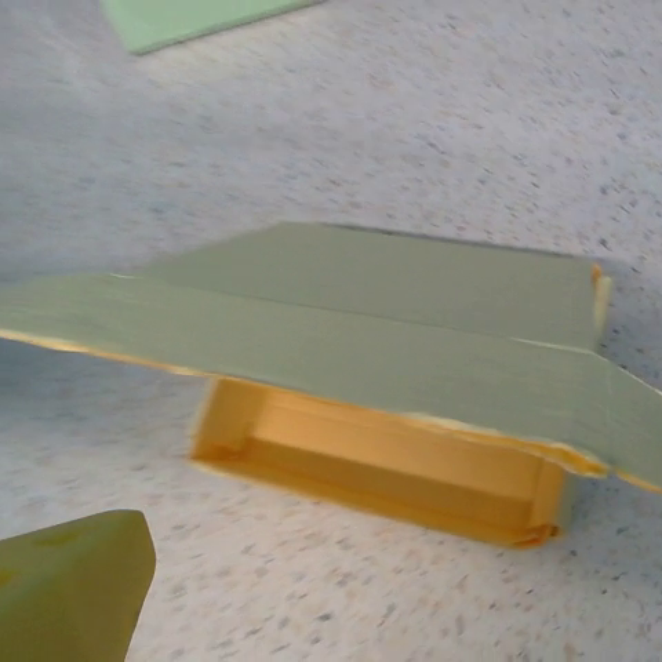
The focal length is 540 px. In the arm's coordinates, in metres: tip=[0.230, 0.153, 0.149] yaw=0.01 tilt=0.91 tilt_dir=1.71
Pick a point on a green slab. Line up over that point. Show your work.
Green slab: at (149, 26)
Spot straight below the gripper: (475, 566)
Offset right in the picture ≈ -0.206 m
Offset up in the picture ≈ 0.345 m
Picture right, in the arm's axes = (cos(yaw), sin(yaw)) = (cos(0.01), sin(0.01)) = (1.000, 0.010)
Picture up, in the arm's axes = (-sin(yaw), cos(yaw)) = (-0.010, 1.000)
Move = offset right × picture right + offset up × picture up = -0.206 × (1.000, 0.010) + 0.345 × (-0.010, 1.000) = (-0.209, 0.343) m
Target = tip + move = (0.230, 0.153) + (-0.209, 0.343) = (0.021, 0.496) m
Distance to move = √((-0.209)² + 0.343²) = 0.402 m
Lined up before the move (within 0.02 m)? 0.402 ≥ 0.02, so no
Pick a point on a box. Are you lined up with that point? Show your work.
Box: at (486, 385)
Spot straight below the gripper: (475, 566)
Offset right in the picture ≈ 0.012 m
Offset up in the picture ≈ 0.032 m
Picture right, in the arm's axes = (cos(yaw), sin(yaw)) = (cos(0.01), sin(0.01)) = (1.000, 0.010)
Picture up, in the arm's axes = (-sin(yaw), cos(yaw)) = (-0.010, 1.000)
Move = offset right × picture right + offset up × picture up = 0.012 × (1.000, 0.010) + 0.032 × (-0.010, 1.000) = (0.012, 0.032) m
Target = tip + move = (0.230, 0.153) + (0.012, 0.032) = (0.242, 0.185) m
Distance to move = √(0.012² + 0.032²) = 0.034 m
Lined up (within 0.02 m)? 0.034 ≥ 0.02, so no
